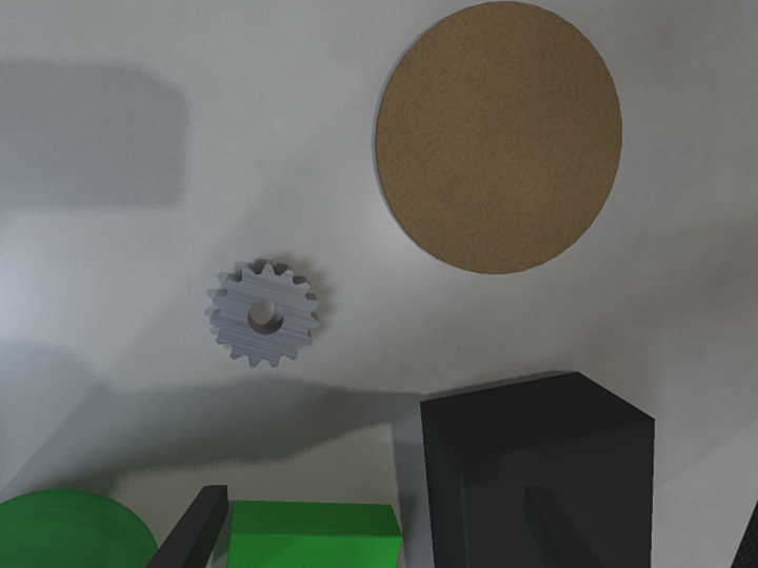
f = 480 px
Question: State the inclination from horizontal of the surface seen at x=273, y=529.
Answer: approx. 89°

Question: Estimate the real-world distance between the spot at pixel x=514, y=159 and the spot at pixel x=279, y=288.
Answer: approx. 3.7 in

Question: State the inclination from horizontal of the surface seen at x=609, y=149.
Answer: approx. 0°

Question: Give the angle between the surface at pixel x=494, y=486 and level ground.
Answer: approx. 0°

